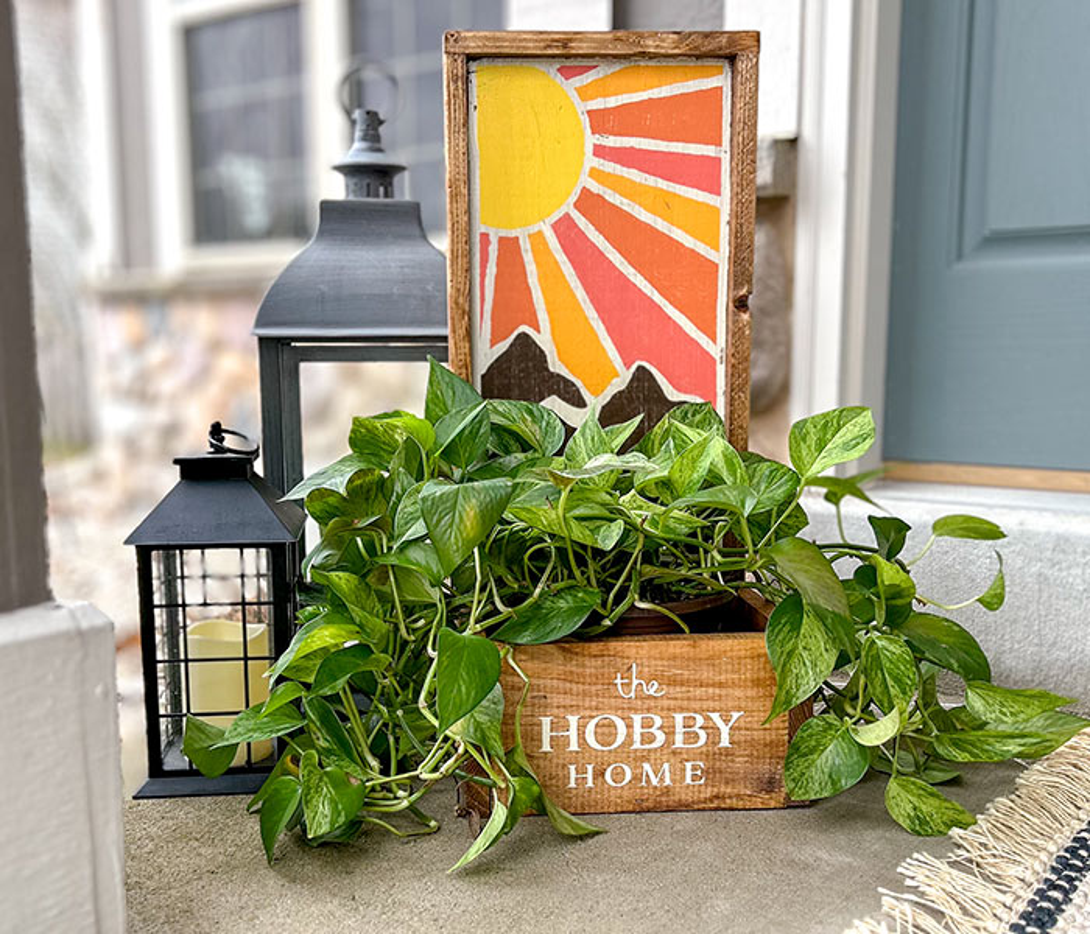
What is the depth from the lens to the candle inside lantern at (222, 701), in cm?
90.0
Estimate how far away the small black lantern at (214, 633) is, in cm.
86.3
